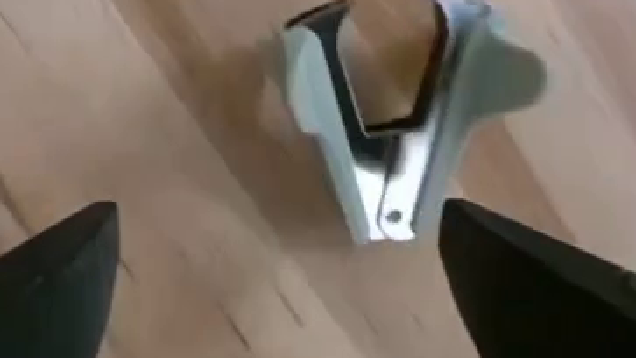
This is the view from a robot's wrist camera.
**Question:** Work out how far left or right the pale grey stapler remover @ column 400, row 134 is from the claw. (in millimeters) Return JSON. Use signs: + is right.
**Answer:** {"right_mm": 25}

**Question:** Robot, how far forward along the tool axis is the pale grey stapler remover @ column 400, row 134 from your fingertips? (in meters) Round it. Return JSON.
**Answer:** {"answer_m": 0.02}

